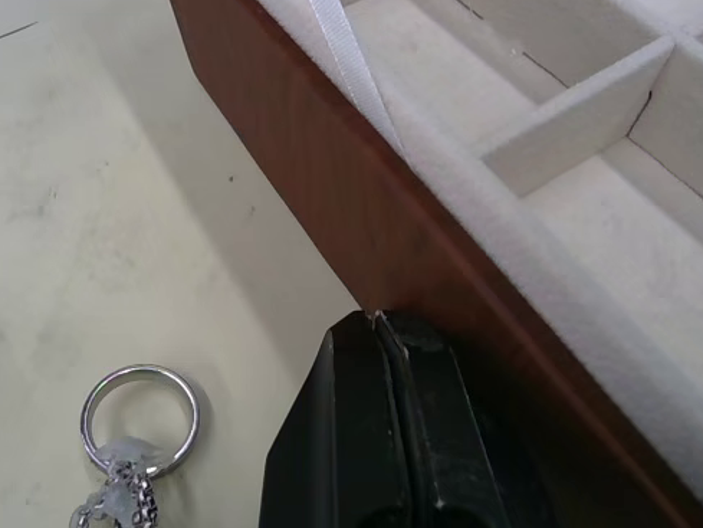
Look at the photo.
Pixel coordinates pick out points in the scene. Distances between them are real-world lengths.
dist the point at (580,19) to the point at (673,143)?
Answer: ~3.3 centimeters
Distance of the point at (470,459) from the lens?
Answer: ~6.1 centimeters
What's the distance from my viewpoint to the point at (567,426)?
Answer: ~6.2 centimeters
